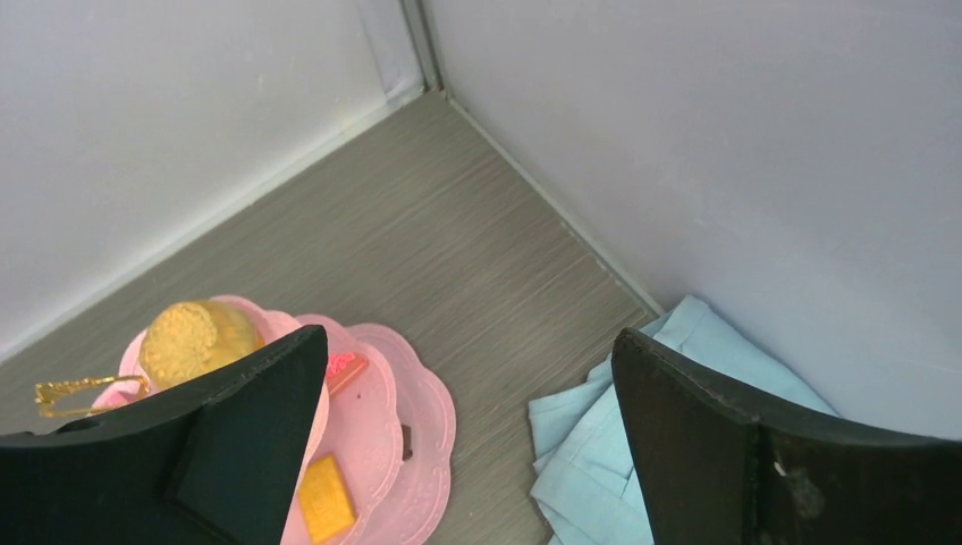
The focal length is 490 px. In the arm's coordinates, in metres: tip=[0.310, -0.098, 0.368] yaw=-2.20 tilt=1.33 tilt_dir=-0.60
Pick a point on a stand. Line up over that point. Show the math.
Stand: pixel (386, 397)
Where the gripper would land: (526, 459)
Error right in the picture ≈ -0.104 m
Error up in the picture ≈ 0.038 m
Picture right, in the arm's axes = (cos(yaw), sin(yaw)) = (cos(-2.20), sin(-2.20)) = (-0.589, -0.808)
Picture up, in the arm's axes = (-sin(yaw), cos(yaw)) = (0.808, -0.589)
Move = error right · picture right + error up · picture up = -0.104 · (-0.589, -0.808) + 0.038 · (0.808, -0.589) = (0.092, 0.062) m
Target = tip + move = (0.310, -0.098) + (0.092, 0.062) = (0.402, -0.036) m
Length of the move = √(0.092² + 0.062²) = 0.111 m
Lined up already (within 0.02 m)? 0.111 ≥ 0.02, so no
